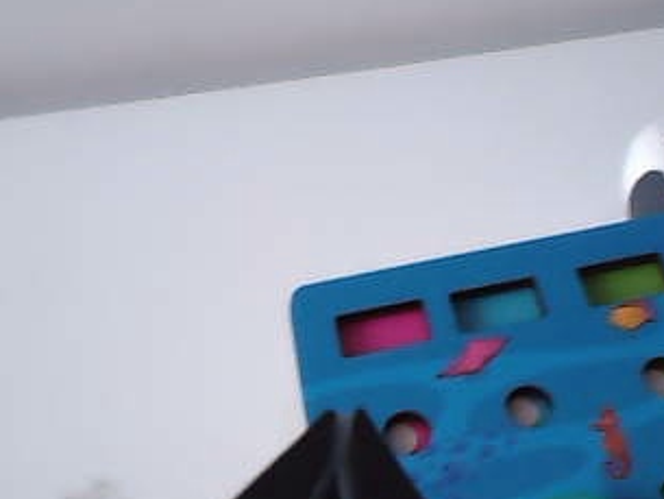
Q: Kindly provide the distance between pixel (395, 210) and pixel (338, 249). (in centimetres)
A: 3.9
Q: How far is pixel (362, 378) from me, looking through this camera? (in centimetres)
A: 28.4
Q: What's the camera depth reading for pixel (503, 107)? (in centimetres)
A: 52.2
